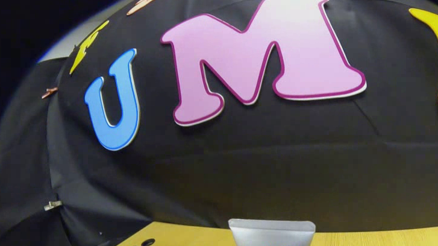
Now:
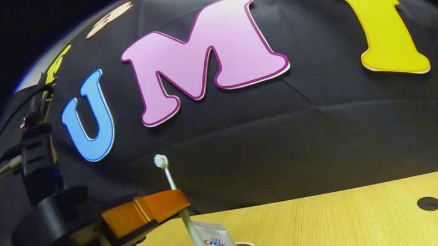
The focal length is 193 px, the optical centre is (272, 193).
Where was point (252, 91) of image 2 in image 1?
[315, 108]
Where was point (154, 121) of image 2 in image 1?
[188, 120]
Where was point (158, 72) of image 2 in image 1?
[203, 62]
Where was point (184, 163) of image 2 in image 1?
[215, 175]
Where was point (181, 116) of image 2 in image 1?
[222, 119]
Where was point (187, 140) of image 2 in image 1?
[224, 149]
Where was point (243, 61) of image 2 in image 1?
[312, 69]
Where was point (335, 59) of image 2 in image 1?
[413, 89]
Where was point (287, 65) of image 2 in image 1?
[363, 85]
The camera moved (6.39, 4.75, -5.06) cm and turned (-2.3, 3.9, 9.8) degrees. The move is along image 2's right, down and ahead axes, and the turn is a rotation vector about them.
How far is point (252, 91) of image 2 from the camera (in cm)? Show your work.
Same point in image 1: (315, 108)
Lens distortion: too large to triangulate
Estimated depth ≈ 33.2 cm
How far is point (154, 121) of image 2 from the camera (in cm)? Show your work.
Same point in image 1: (188, 120)
Lens distortion: too large to triangulate
Estimated depth ≈ 37.5 cm
